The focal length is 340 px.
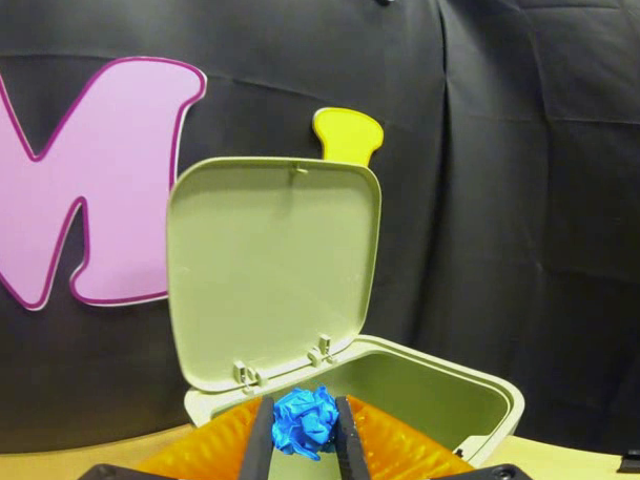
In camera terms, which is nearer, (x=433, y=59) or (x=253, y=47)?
(x=253, y=47)

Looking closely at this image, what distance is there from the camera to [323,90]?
474mm

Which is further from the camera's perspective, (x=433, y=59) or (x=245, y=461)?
(x=433, y=59)

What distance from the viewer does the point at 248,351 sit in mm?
245

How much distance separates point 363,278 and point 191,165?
0.232m

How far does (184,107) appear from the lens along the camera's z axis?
327 millimetres

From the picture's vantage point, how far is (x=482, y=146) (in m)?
0.763

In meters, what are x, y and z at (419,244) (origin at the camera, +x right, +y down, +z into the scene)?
(0.239, 0.010, 0.781)

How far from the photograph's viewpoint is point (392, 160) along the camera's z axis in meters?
0.637

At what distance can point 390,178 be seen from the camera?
64.2 cm

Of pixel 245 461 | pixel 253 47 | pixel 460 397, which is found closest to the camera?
pixel 245 461

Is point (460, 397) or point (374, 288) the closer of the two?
point (460, 397)

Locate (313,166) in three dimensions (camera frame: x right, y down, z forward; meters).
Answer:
(-0.005, -0.064, 0.253)

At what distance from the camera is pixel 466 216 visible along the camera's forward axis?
79.3cm

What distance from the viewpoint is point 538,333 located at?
0.687m

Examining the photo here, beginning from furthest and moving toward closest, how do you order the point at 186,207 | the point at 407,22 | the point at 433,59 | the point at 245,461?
the point at 433,59
the point at 407,22
the point at 186,207
the point at 245,461

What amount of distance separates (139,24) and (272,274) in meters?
0.342

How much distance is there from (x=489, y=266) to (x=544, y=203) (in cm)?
23.2

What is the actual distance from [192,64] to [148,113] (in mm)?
89

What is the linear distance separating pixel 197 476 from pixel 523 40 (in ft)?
3.674

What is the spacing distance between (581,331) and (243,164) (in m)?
0.857

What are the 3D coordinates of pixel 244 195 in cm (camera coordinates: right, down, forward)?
(-5.1, -3.4, 22.0)

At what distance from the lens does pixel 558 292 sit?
2.170ft
